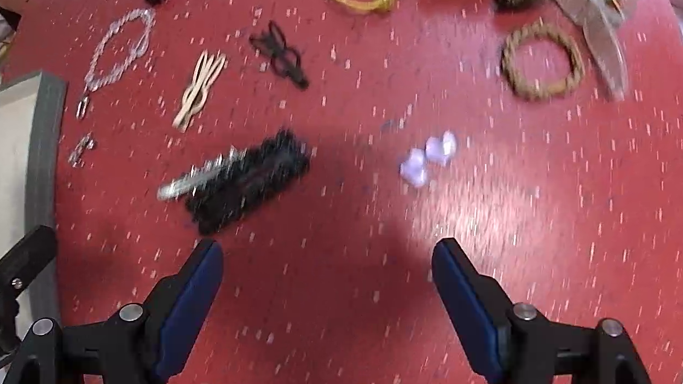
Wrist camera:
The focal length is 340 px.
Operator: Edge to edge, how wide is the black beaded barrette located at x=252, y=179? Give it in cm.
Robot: ~3.0 centimeters
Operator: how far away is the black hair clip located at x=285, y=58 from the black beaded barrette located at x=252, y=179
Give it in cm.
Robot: ~7.6 centimeters
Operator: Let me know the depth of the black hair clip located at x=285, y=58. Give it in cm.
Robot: ~20.0 centimeters
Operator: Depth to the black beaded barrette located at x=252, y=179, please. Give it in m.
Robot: ~0.188 meters
